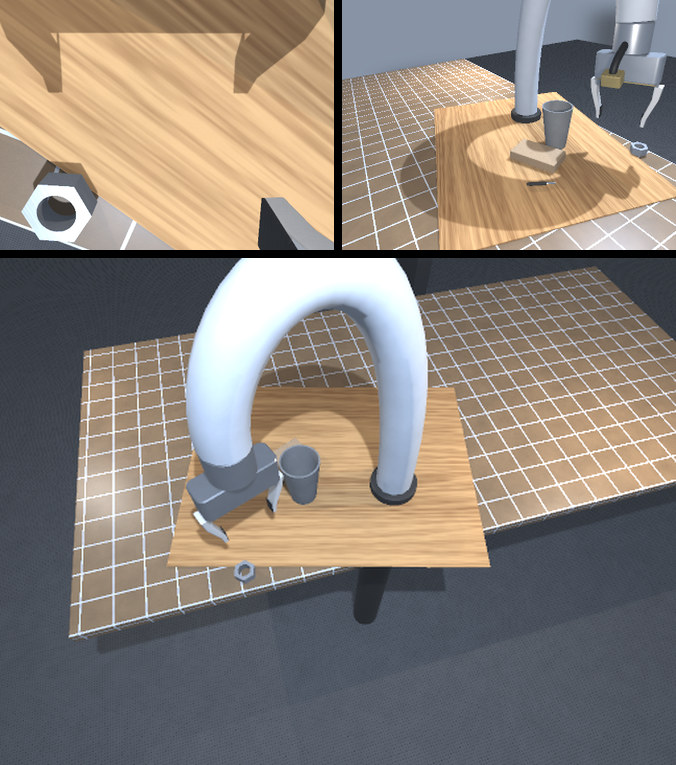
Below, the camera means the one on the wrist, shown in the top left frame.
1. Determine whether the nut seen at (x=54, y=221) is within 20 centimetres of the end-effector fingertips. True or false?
True.
